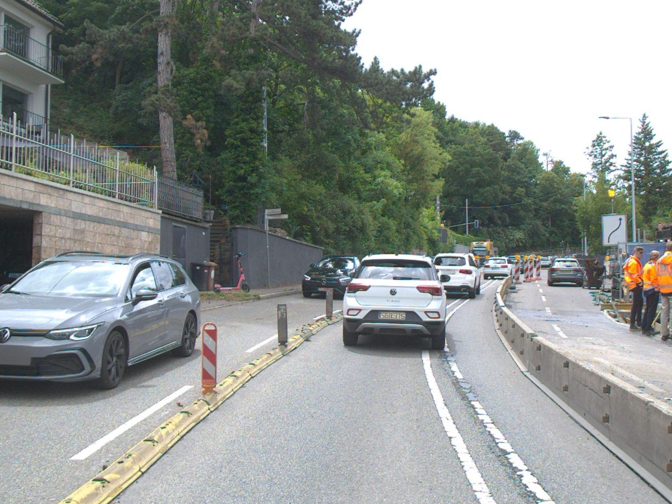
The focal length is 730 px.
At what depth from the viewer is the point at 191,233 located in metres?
24.5

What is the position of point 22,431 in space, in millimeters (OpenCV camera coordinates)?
(-2630, 1437, 6191)

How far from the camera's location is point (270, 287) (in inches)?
1102

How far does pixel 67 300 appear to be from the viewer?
857cm

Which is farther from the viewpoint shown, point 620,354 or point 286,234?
point 286,234

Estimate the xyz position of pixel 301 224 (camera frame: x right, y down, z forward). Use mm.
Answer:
(-1890, -1442, 39994)

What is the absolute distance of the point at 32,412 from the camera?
23.4 ft

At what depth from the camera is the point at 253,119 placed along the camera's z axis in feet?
94.5

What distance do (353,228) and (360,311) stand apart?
29883 millimetres

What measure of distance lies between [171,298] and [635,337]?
380 inches

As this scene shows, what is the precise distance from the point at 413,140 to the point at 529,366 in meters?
54.7

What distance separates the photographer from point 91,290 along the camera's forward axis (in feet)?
34.6

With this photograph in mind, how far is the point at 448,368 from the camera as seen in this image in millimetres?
10367

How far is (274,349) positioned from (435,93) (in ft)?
75.5

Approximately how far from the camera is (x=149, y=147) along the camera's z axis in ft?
127

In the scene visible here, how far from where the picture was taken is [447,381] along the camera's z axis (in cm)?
928

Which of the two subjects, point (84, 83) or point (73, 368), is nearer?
point (73, 368)

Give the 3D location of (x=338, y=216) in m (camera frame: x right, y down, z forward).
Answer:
(0.16, -1.85, 39.82)

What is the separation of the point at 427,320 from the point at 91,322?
5318 millimetres

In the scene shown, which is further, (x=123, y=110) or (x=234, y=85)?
(x=123, y=110)

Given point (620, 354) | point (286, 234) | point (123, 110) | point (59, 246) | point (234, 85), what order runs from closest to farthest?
point (620, 354) < point (59, 246) < point (234, 85) < point (286, 234) < point (123, 110)

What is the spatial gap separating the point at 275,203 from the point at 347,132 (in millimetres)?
13352

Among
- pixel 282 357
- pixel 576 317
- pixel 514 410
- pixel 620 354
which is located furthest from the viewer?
pixel 576 317
